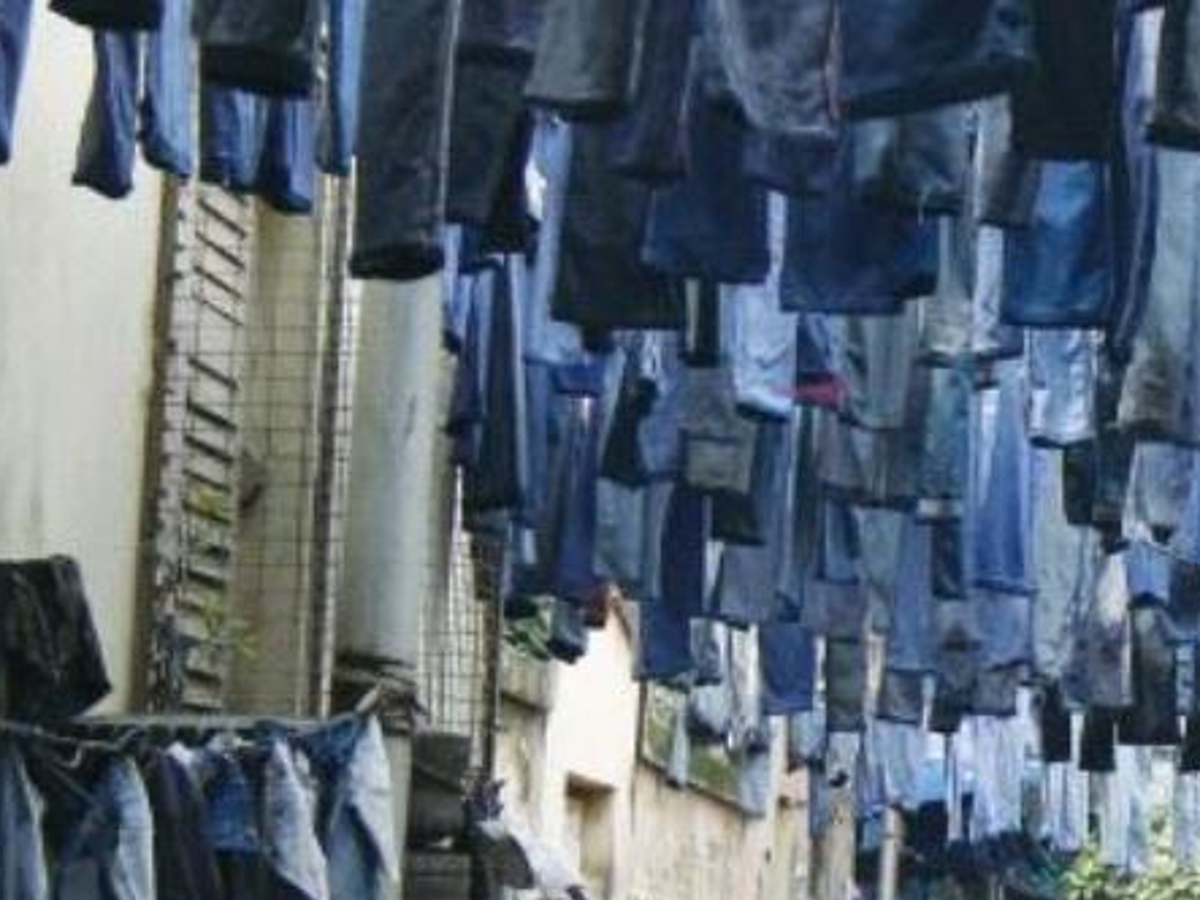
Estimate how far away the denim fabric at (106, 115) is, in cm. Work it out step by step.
Edge pixels: (124, 31), (99, 195)
Real size: about 32.8 cm
Apparent size = sqrt((124 - 99)^2 + (195 - 31)^2) = 166 px
Focal length: about 2850 px
Depth = focal length * real size / apparent size = 2850 * 32.8 / 166 = 563.1 cm
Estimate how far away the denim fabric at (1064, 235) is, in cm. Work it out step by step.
Edge pixels: (1058, 161), (1057, 329)
Real size: about 34.6 cm
Apparent size = sqrt((1058 - 1057)^2 + (329 - 161)^2) = 168 px
Depth = focal length * real size / apparent size = 2850 * 34.6 / 168 = 587.0 cm
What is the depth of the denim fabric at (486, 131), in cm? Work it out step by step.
Edge pixels: (494, 43), (477, 228)
Real size: about 35.0 cm
Apparent size = sqrt((494 - 477)^2 + (228 - 43)^2) = 186 px
Depth = focal length * real size / apparent size = 2850 * 35.0 / 186 = 536.3 cm
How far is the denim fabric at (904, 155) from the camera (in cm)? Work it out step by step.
Edge pixels: (852, 161), (972, 161)
Real size: about 22.5 cm
Apparent size = 972 - 852 = 120 px
Depth = focal length * real size / apparent size = 2850 * 22.5 / 120 = 534.4 cm
